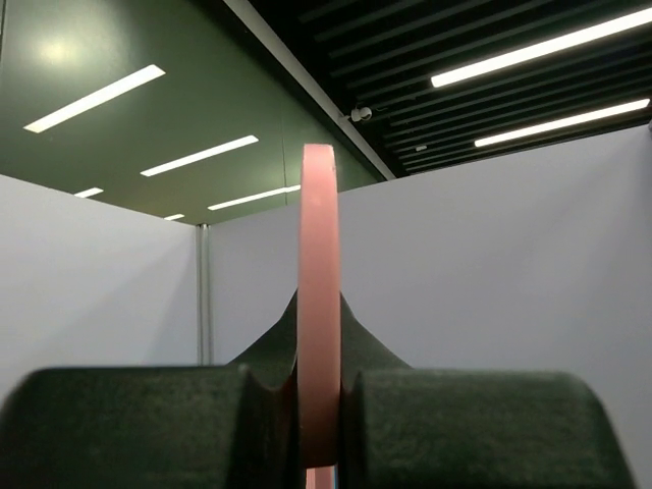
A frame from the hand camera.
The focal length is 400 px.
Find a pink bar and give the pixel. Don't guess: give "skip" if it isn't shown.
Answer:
(318, 307)
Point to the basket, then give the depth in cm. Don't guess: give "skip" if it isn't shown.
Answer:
skip
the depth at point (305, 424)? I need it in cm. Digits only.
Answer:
7.3
